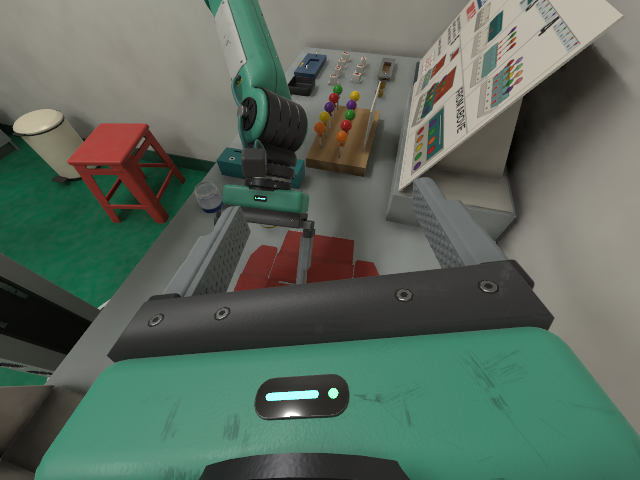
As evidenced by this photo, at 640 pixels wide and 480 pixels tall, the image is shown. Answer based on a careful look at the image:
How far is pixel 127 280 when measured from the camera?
0.48 meters

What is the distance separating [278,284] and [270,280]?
0.02 metres

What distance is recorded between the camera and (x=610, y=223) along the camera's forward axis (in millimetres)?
287

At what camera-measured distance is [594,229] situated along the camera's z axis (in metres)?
0.31

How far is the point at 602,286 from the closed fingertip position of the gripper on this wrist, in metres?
0.32

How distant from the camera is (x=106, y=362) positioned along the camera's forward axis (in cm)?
39.8

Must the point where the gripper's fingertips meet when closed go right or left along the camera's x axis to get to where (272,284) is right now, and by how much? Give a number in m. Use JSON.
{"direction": "left", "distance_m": 0.085}

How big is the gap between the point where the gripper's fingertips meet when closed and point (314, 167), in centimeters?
50.7

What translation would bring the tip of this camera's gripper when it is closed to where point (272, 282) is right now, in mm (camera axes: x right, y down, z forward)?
(-86, 93, 307)

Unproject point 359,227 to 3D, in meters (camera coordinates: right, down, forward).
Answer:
(0.079, -0.025, 0.542)

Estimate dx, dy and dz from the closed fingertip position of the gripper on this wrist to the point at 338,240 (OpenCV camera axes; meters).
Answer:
(0.032, 0.021, 0.358)

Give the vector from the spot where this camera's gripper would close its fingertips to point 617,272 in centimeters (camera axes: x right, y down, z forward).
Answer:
(28.9, 5.2, 10.4)

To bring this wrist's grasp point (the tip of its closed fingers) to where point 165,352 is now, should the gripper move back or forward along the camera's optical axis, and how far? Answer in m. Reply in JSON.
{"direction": "back", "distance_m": 0.093}

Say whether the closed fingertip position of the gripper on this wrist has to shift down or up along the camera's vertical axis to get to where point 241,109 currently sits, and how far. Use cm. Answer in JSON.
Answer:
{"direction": "up", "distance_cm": 13.8}

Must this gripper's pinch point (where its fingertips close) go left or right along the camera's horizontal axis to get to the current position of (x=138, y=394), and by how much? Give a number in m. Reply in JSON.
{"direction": "left", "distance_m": 0.044}

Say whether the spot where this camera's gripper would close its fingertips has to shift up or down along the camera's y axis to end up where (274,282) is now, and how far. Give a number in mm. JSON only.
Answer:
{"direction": "down", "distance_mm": 93}

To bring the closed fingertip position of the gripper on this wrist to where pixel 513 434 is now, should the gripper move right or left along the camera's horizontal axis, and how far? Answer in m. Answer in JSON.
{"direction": "right", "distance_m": 0.027}

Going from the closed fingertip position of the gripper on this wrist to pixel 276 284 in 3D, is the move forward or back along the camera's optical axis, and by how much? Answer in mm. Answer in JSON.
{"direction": "forward", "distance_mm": 304}
